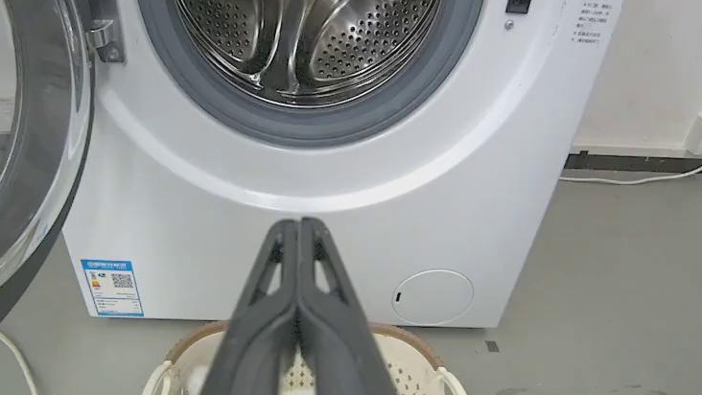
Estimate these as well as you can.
I'd like the distance from the camera to the spot at pixel 634,58. -> It's roughly 107.2 cm from the lens.
Tell me the distance from the viewpoint to the spot at pixel 109,89. -> Maybe 48.6 cm.
what depth is the spot at pixel 690,124 at -> The spot at pixel 690,124 sits about 117.5 cm away.
